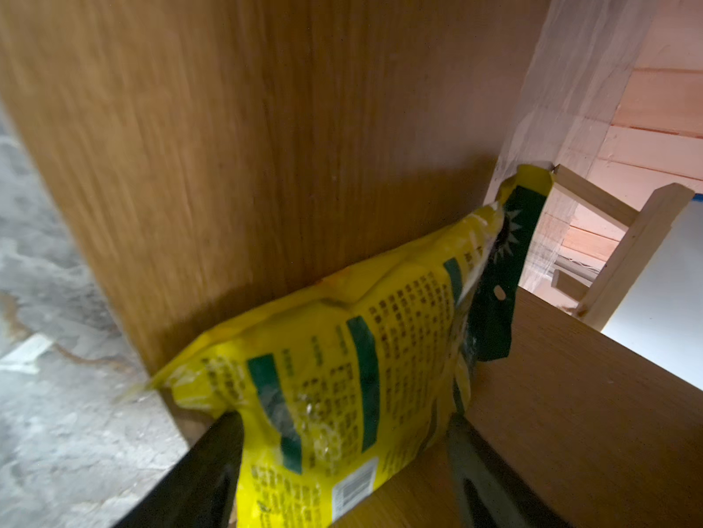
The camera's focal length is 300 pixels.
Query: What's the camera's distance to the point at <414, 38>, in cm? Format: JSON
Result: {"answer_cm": 7.6}
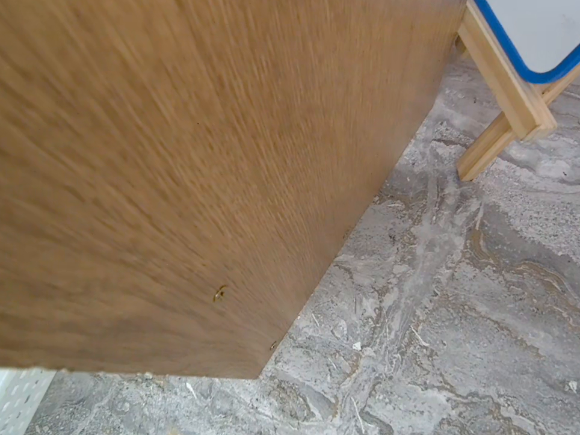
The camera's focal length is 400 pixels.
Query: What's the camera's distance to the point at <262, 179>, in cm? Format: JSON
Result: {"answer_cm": 13.8}
